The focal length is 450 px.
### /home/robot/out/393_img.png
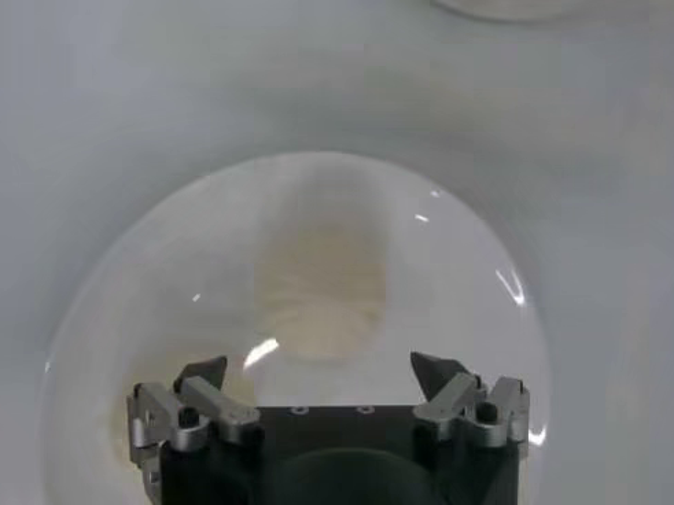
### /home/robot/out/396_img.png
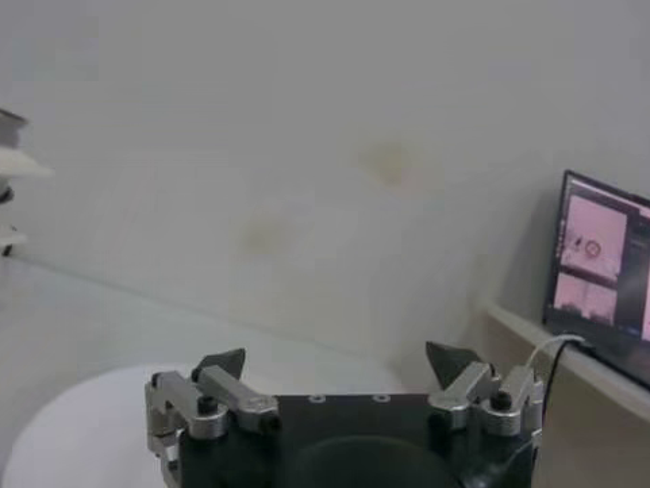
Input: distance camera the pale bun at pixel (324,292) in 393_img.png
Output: about 284 millimetres
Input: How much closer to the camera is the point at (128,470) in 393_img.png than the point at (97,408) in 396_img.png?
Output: 119 millimetres
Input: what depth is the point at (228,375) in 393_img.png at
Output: about 269 millimetres
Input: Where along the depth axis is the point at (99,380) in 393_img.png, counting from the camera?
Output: about 238 millimetres
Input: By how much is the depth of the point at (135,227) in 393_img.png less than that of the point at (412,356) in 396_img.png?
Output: 537 millimetres
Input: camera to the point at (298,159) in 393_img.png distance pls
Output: about 258 millimetres
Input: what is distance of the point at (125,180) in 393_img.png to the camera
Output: about 255 millimetres
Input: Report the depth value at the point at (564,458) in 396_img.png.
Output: about 556 millimetres
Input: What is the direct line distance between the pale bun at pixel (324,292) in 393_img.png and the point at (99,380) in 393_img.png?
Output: about 139 millimetres
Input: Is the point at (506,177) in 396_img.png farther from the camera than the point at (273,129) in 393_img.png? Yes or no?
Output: yes
